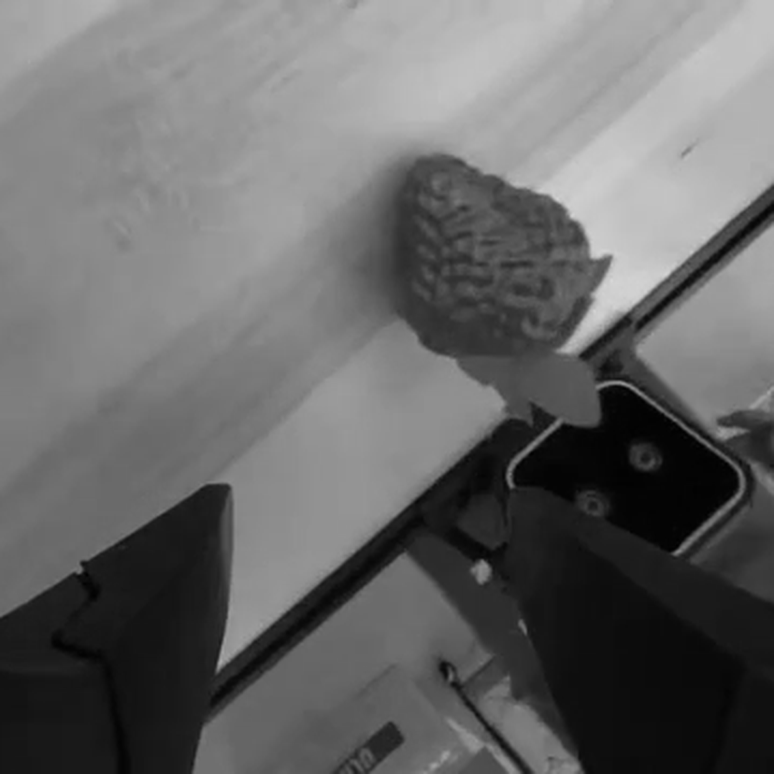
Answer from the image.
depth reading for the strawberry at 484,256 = 111 mm.
